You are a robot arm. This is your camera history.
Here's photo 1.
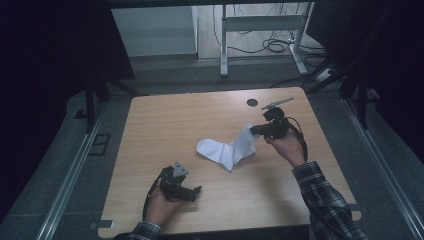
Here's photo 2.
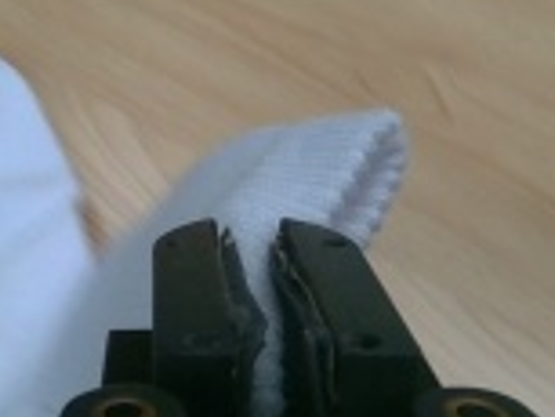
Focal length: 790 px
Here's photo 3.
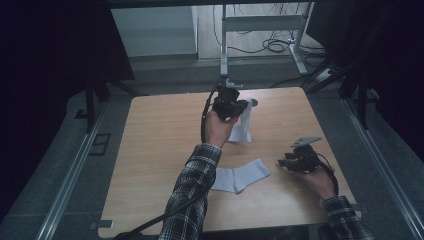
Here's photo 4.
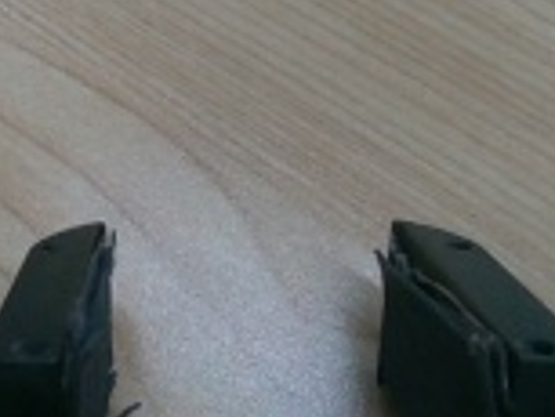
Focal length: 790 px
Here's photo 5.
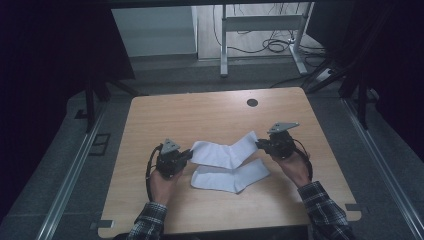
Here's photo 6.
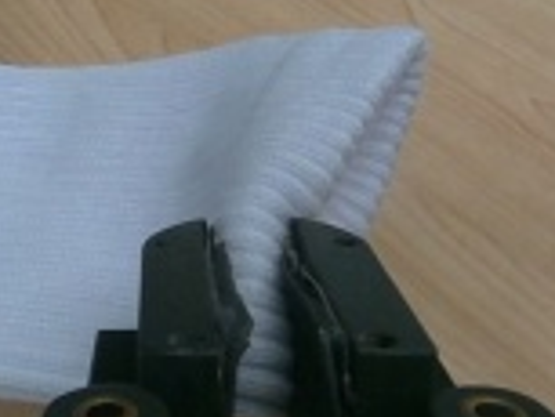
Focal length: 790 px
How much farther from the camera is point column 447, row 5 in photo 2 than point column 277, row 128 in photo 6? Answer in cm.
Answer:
16.6
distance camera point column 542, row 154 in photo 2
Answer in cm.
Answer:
24.4
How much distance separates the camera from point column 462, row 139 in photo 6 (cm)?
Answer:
22.0
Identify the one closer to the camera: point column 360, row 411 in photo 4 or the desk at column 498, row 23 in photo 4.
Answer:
point column 360, row 411 in photo 4
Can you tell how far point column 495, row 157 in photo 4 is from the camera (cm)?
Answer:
13.0
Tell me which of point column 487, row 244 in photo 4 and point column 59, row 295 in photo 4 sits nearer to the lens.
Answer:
point column 59, row 295 in photo 4
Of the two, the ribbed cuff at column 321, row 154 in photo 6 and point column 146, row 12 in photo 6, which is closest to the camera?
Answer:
ribbed cuff at column 321, row 154 in photo 6
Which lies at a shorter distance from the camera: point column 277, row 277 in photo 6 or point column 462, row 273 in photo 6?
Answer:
point column 277, row 277 in photo 6
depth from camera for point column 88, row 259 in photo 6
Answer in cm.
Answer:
11.1
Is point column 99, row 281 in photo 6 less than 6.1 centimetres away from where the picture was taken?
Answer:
no
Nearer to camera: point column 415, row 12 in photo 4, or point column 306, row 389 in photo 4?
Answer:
point column 306, row 389 in photo 4
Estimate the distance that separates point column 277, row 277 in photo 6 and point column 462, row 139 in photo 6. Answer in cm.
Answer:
13.8
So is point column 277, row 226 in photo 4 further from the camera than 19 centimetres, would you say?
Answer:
no
